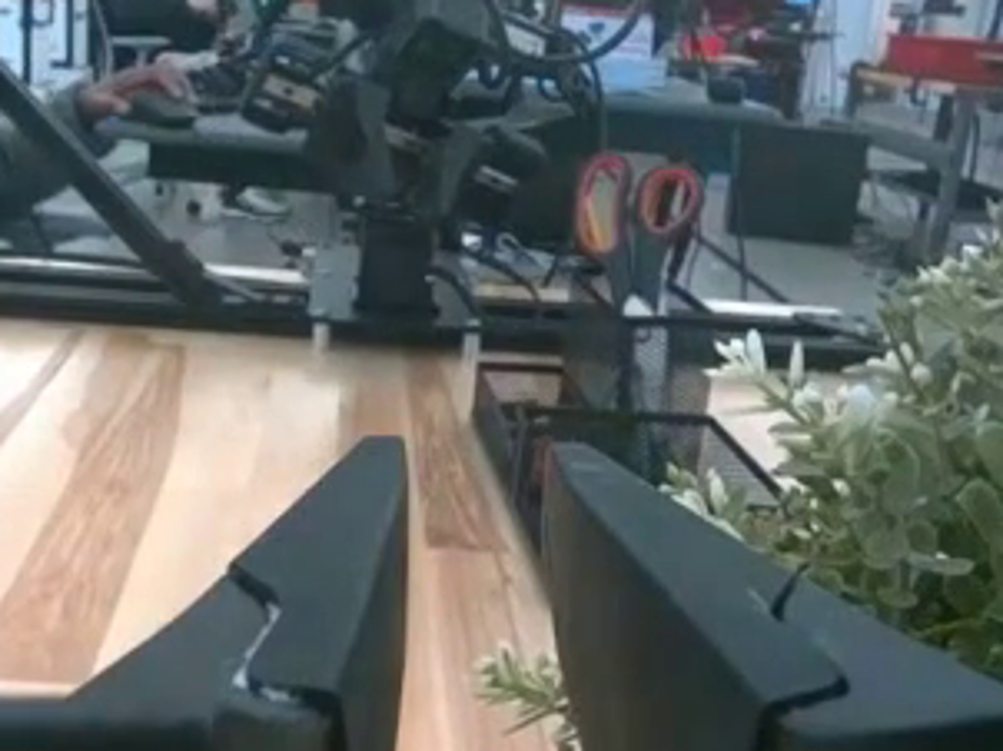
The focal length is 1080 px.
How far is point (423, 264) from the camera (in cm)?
77.7
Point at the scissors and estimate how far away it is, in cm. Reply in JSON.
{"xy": [632, 220], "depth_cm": 61.9}
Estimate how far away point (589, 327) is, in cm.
60.5
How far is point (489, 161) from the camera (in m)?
0.671
